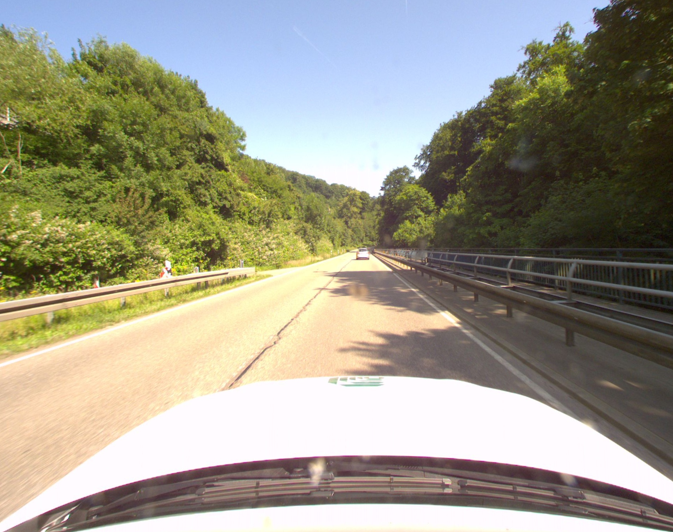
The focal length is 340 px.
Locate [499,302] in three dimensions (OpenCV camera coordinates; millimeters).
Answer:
(3530, 779, 7350)

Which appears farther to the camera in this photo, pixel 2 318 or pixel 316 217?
pixel 316 217

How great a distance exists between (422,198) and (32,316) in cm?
7330

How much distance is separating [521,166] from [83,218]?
39307 millimetres

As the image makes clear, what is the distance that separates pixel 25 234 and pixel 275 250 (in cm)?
1851

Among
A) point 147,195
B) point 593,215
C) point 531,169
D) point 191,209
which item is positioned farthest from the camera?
point 531,169

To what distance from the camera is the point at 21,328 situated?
6.29 meters

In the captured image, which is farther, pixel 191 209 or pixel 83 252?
pixel 191 209

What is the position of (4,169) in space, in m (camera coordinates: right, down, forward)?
(-15.72, -4.56, 16.88)

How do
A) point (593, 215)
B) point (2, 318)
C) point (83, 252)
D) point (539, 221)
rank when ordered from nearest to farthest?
1. point (2, 318)
2. point (83, 252)
3. point (593, 215)
4. point (539, 221)

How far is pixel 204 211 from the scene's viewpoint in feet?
88.0

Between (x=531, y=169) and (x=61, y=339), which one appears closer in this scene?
(x=61, y=339)

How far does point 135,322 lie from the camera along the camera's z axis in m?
6.80

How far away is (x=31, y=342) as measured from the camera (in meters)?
5.45

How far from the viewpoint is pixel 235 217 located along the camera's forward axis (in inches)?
1232

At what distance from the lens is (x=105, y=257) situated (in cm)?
1438

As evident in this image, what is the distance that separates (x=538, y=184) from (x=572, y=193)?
11813mm

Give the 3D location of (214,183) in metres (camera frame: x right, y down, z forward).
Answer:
(-9.71, -6.55, 27.71)

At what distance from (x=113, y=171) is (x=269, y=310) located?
15.9m

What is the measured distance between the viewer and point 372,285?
12.4 metres

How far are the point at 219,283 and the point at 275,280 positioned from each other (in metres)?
2.44

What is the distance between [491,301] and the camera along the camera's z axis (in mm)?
7616

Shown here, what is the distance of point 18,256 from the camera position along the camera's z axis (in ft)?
39.4
